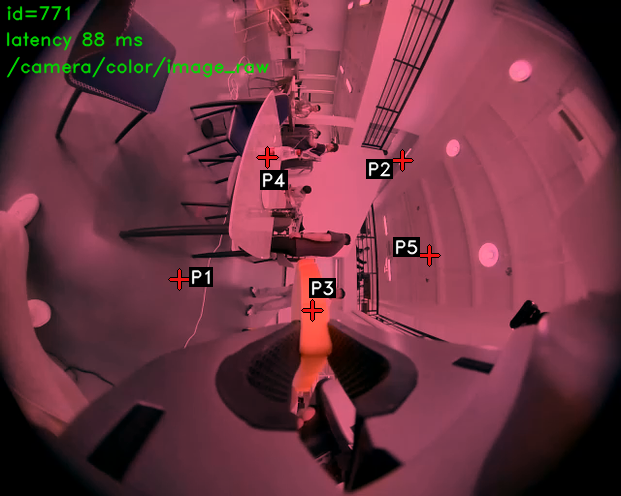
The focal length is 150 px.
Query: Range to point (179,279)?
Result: Approx. 84 centimetres.
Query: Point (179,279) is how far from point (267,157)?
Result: Approx. 102 centimetres.
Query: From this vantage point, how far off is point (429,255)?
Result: Approx. 408 centimetres.
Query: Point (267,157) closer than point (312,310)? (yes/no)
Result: No.
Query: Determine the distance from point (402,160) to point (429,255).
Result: Approx. 366 centimetres.
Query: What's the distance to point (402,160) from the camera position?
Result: Approx. 457 centimetres.
